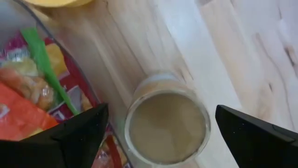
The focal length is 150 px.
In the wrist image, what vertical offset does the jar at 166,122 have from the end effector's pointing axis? About 4 millimeters down.
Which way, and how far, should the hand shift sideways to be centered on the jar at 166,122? 1 millimeter to the right.
